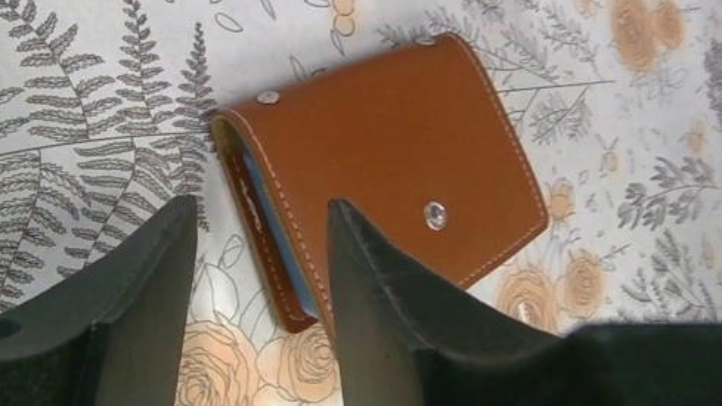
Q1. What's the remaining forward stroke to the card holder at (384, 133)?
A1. 0.042 m

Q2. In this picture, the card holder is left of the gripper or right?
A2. Right

